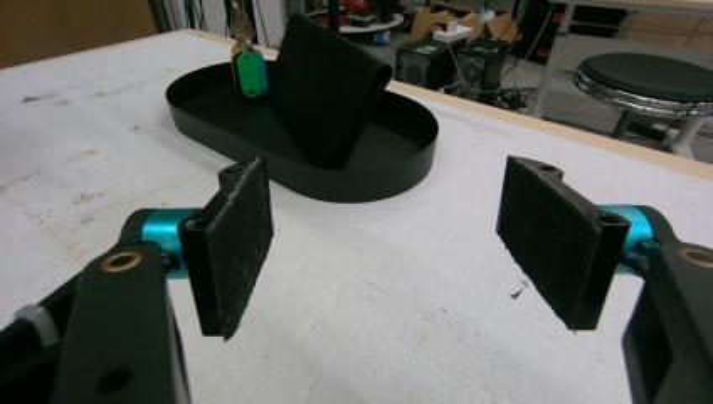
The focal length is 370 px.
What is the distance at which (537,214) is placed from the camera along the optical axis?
92mm

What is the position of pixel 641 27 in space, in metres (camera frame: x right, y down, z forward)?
(1.142, -0.695, 1.454)

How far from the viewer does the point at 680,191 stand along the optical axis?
0.299 meters

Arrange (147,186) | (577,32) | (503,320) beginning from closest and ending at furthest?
(503,320), (147,186), (577,32)

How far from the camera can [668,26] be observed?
55.14 inches

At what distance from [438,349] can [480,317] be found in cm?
3.3

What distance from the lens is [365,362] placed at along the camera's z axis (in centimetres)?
18.1

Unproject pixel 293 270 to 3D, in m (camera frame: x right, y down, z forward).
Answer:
(-0.039, 0.043, 0.227)

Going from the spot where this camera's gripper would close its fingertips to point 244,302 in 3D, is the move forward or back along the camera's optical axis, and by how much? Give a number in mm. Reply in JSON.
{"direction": "back", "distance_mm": 23}

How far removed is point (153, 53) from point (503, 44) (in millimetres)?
1614

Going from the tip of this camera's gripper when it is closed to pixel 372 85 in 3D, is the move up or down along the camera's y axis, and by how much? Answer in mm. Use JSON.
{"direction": "up", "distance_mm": 94}

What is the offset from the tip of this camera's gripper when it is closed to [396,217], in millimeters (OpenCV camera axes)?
(20, 6, 155)

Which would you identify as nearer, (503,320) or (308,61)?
(503,320)

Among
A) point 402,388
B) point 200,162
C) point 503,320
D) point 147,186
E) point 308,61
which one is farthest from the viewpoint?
point 308,61

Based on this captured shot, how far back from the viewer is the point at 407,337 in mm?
192

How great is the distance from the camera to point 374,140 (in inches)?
14.01

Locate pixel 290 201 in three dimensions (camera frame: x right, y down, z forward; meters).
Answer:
(-0.051, 0.000, 0.281)

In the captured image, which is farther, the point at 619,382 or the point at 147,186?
the point at 147,186

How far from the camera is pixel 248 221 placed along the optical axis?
9.2 cm

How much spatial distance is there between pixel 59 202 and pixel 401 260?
260 millimetres

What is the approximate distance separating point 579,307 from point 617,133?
115.9 cm

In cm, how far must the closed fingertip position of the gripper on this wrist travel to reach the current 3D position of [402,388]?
10.1

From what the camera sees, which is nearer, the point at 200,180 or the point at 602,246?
the point at 602,246

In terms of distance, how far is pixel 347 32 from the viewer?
272.9 centimetres

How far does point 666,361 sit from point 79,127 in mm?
469

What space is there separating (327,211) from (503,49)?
5.759 feet

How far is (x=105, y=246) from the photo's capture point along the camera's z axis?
0.789 feet
